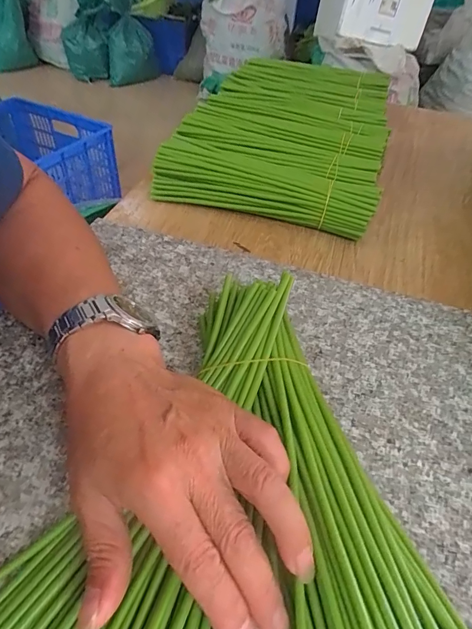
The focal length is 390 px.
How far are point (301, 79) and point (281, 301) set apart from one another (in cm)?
58.1

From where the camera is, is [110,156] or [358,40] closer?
[110,156]

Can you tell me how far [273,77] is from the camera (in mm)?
691

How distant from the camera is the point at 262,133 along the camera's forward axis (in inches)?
21.30

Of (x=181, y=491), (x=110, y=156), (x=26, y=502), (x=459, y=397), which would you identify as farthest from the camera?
(x=110, y=156)

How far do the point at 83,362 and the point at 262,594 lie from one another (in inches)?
6.16

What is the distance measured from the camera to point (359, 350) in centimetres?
33.7

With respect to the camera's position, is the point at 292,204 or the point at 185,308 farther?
the point at 292,204

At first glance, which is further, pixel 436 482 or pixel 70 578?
pixel 436 482

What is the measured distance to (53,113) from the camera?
1.471m

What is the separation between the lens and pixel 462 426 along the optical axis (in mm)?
291

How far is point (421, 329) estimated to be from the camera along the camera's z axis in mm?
358

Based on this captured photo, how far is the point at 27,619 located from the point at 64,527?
43 mm

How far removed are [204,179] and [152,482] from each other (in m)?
0.369

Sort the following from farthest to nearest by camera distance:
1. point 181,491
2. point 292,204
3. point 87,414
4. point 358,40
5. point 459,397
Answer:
1. point 358,40
2. point 292,204
3. point 459,397
4. point 87,414
5. point 181,491

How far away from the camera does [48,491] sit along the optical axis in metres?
0.244

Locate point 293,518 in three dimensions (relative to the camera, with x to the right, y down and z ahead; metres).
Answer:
(0.029, 0.101, 0.194)

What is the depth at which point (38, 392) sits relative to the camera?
29.1 centimetres

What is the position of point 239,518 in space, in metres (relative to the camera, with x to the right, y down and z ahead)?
(0.002, 0.101, 0.195)

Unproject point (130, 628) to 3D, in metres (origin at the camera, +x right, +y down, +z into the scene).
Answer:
(-0.052, 0.154, 0.193)

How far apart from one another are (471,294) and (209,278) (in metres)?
0.276

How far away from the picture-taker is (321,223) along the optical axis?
45.2 centimetres

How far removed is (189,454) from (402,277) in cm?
32.4
